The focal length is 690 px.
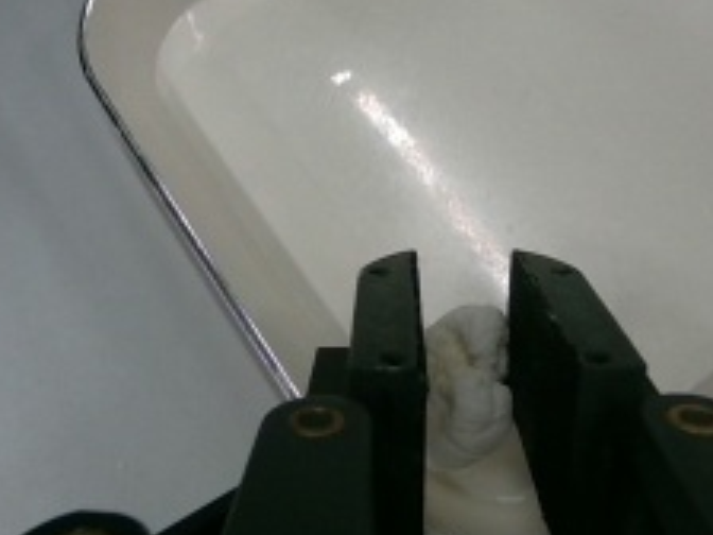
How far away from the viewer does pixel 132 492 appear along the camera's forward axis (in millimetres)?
125

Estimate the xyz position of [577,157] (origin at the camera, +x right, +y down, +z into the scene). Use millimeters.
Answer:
(42, -21, 128)

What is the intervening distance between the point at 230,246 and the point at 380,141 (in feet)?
0.12

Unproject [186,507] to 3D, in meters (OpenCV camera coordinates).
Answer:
(-0.029, 0.042, 0.122)

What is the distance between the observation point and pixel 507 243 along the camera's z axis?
0.12 m

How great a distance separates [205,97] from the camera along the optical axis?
0.15m

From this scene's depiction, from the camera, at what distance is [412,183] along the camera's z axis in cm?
13.4

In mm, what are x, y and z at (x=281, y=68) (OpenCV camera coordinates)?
(-16, -43, 152)

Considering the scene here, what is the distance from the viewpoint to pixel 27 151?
0.16 meters

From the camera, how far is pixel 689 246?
11.7 cm

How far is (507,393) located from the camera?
9.0 cm

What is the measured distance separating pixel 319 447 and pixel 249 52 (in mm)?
116

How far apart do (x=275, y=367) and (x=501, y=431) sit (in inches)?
1.77

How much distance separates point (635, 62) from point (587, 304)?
0.07 m

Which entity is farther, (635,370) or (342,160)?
(342,160)

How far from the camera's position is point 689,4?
0.444ft

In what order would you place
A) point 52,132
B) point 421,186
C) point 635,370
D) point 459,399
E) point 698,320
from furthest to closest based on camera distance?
point 52,132, point 421,186, point 698,320, point 459,399, point 635,370

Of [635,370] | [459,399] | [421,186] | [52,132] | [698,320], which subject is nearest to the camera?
[635,370]

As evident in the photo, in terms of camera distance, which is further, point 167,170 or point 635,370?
point 167,170

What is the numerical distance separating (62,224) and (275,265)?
2.00 inches

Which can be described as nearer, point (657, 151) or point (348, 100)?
point (657, 151)

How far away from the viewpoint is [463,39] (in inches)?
5.69

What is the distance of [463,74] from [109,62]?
0.242 feet
